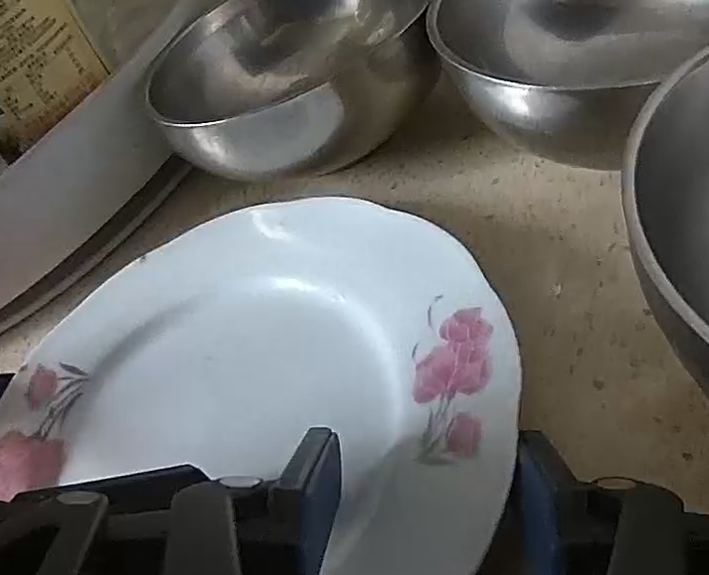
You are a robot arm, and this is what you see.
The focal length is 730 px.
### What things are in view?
A floral plate, three bowls, a counter, a yellow label with printing, a pale curved object and dark gripper parts.

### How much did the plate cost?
Can't tell from the photo.

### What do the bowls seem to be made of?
They seem to be made of shiny metal, likely stainless steel.

### how far away is the speckled counter located at [572, 273] from the camera in this shot
No need to be exact. Say it as you would aloud.
Twenty centimetres.

